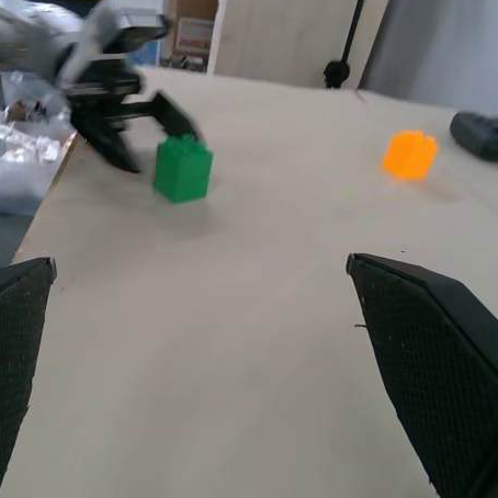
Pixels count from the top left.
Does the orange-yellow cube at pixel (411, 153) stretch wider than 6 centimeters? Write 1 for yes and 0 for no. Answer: 0
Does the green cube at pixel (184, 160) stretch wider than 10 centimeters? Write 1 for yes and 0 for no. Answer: 0
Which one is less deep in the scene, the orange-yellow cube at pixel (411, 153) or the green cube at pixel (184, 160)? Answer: green cube
